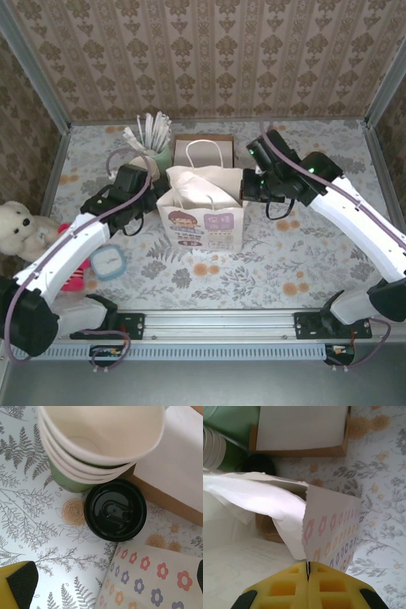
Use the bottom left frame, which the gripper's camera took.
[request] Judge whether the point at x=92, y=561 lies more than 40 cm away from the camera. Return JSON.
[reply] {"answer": false}
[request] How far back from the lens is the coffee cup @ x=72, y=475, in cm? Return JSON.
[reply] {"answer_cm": 14.4}
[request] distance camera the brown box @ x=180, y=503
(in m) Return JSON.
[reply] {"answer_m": 0.243}
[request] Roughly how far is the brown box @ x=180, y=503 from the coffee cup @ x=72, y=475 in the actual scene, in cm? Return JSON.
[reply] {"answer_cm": 17.7}
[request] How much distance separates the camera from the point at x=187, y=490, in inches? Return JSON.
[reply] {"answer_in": 10.3}
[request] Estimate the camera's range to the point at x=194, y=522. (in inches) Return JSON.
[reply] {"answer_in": 12.1}
